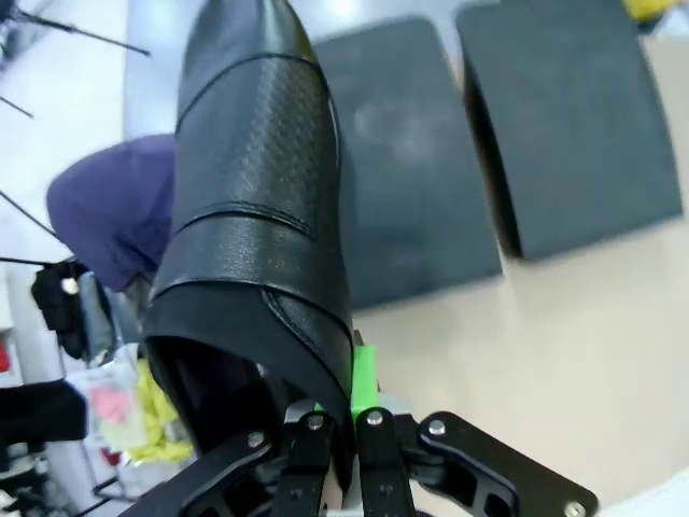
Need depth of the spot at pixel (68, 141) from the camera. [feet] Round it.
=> 5
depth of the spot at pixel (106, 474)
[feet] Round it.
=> 5
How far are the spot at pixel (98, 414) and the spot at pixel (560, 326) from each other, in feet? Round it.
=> 5
